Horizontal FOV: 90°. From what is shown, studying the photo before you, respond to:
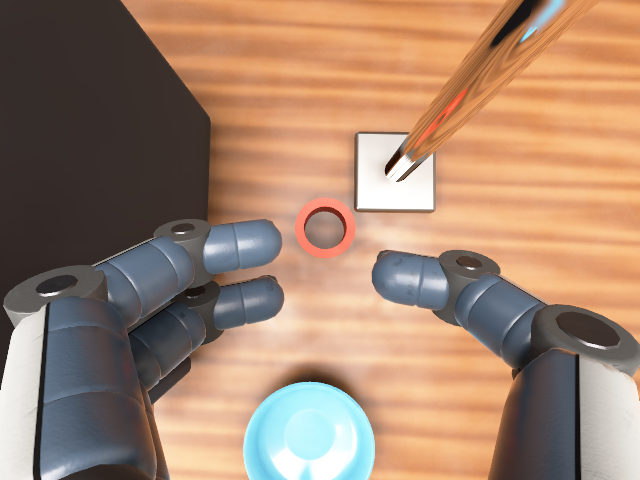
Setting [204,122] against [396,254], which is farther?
[204,122]

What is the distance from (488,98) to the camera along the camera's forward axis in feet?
0.43

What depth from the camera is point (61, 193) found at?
0.12m

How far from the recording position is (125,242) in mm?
158

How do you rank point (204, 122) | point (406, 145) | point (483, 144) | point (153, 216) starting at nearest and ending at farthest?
point (153, 216), point (406, 145), point (204, 122), point (483, 144)

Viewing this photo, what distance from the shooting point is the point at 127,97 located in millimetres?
158

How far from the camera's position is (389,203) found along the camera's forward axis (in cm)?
27.2

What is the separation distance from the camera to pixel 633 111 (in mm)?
290

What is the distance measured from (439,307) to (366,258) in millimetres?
179

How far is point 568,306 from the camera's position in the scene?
3.20 inches

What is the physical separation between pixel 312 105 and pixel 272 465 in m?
0.30

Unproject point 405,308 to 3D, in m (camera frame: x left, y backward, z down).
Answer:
(-0.074, -0.279, 0.059)

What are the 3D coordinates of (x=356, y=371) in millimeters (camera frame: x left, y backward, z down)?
(-31, -276, 112)

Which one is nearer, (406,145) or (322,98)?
(406,145)

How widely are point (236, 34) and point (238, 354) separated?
0.28 m

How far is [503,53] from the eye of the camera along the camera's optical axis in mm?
105

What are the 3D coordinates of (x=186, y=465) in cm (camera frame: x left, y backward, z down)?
(11.2, -27.0, 18.9)

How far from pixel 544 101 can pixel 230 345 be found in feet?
1.16

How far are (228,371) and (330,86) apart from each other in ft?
0.87

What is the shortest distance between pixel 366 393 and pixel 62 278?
257 mm

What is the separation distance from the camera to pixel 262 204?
283 millimetres

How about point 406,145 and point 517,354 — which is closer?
point 517,354

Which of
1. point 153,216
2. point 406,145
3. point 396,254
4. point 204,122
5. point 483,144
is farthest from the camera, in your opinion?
point 483,144
